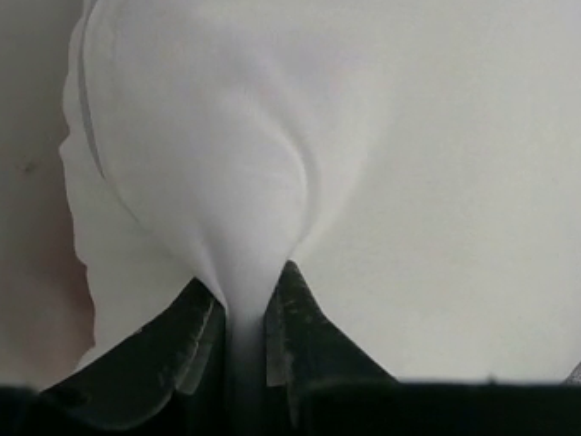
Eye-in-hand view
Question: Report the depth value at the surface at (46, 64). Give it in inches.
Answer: 11.1 in

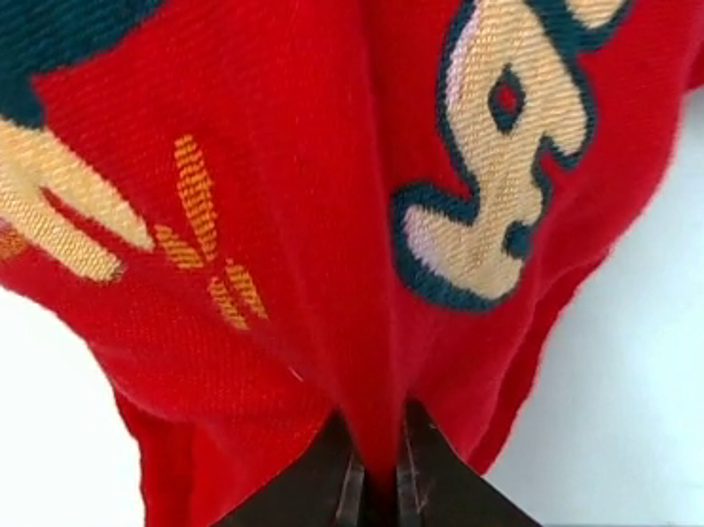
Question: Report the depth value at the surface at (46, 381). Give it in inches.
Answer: 14.1 in

